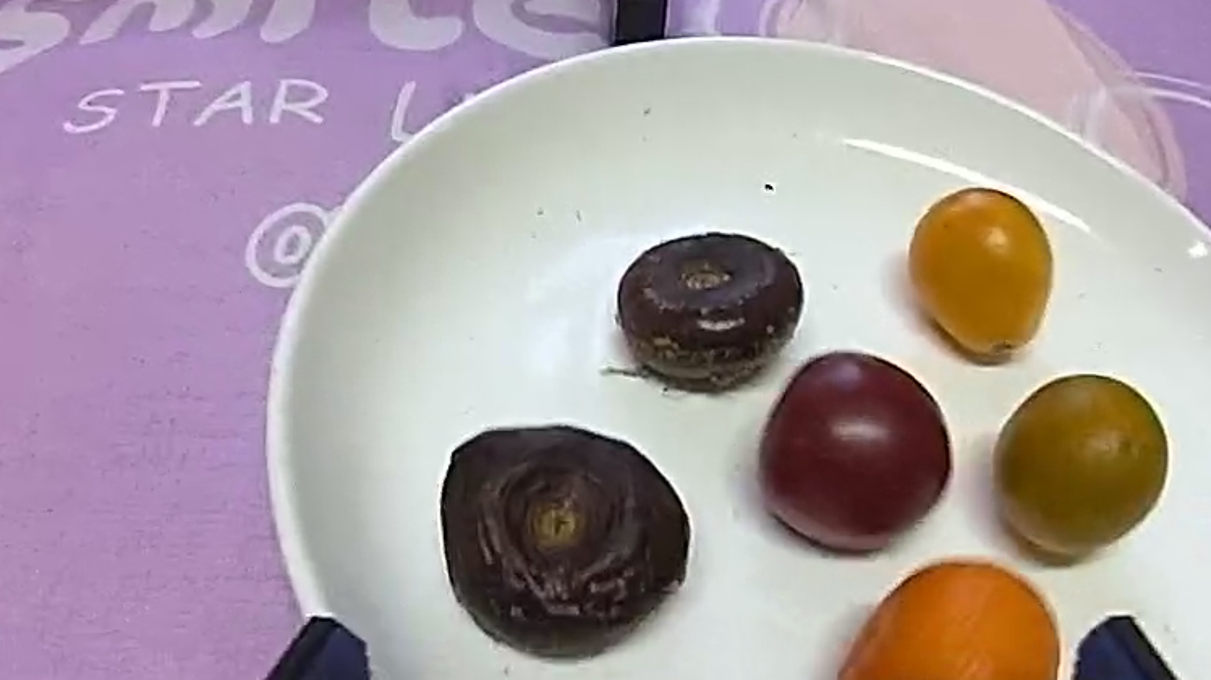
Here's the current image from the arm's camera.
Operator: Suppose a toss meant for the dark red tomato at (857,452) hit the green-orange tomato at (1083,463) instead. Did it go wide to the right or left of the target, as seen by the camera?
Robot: right
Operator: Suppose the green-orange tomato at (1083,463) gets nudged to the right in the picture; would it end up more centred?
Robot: no
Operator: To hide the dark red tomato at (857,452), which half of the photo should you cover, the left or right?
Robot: right
